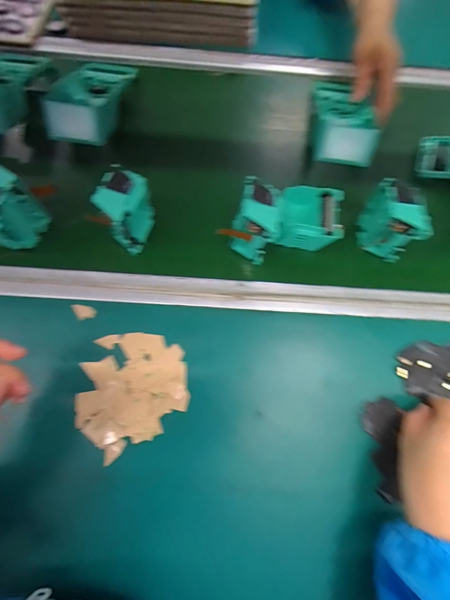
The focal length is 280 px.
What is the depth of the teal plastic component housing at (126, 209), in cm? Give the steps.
Edges: (146, 179), (112, 235)
Real size ≈ 8.0 cm
Size in pixels = √((146 − 112)² + (235 − 179)²) = 66 px
Distance from the camera = focal length × real size ÷ size in pixels = 280 × 8.0 ÷ 66 = 33.9 cm
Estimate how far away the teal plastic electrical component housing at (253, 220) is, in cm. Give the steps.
Edges: (273, 186), (237, 253)
Real size ≈ 9.3 cm
Size in pixels = √((273 − 237)² + (253 − 186)²) = 76 px
Distance from the camera = focal length × real size ÷ size in pixels = 280 × 9.3 ÷ 76 = 34.3 cm
